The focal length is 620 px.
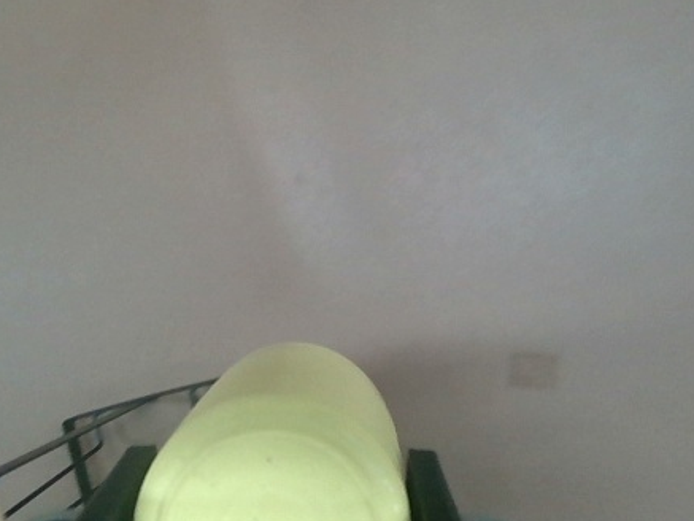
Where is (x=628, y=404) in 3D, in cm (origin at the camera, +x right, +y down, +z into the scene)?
(17.8, 9.1, 39.4)

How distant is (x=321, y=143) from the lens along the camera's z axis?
0.422 metres

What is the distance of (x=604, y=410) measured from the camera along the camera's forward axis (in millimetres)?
396

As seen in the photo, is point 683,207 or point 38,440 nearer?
point 683,207

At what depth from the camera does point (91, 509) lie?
121 millimetres

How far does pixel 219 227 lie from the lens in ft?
1.425

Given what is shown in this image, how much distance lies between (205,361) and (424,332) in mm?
156

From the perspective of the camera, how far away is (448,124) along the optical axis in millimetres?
409

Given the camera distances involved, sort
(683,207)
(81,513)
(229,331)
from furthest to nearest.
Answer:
(229,331), (683,207), (81,513)

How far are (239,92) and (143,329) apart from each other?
0.184m

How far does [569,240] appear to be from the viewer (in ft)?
1.307

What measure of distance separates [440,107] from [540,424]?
218 millimetres

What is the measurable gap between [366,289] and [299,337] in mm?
57

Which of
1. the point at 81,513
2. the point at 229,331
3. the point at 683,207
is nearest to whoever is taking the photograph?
the point at 81,513

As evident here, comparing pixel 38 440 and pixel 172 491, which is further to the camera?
pixel 38 440

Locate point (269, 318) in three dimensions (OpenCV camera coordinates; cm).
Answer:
(-5.5, 4.1, 43.0)

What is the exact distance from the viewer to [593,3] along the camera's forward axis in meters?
0.394

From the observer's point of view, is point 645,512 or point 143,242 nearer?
point 645,512

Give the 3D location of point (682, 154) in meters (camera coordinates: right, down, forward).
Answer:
(0.209, -0.066, 0.387)

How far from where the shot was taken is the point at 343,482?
124mm

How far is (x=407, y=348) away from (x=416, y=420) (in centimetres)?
4.8

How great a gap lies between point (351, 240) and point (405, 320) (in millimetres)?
65

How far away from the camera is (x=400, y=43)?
41.3 cm
